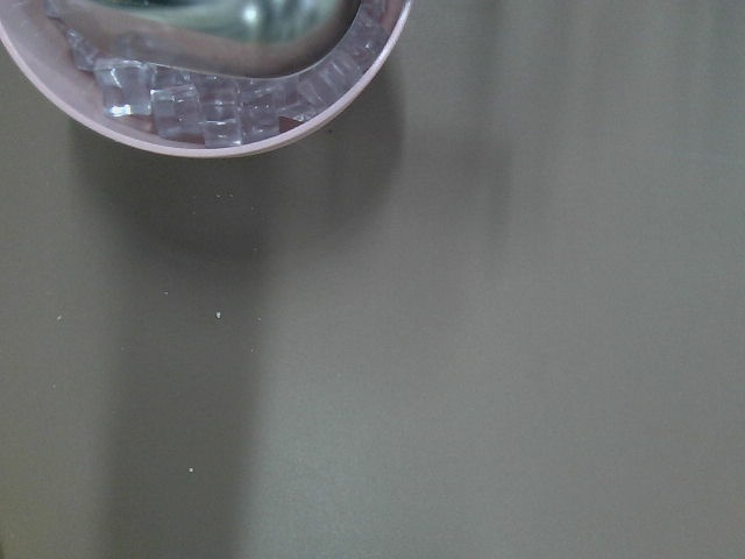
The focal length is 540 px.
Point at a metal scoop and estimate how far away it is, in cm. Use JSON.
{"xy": [231, 37], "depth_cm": 24.3}
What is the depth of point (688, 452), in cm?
34.6
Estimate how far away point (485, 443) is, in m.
0.34
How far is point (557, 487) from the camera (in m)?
0.34
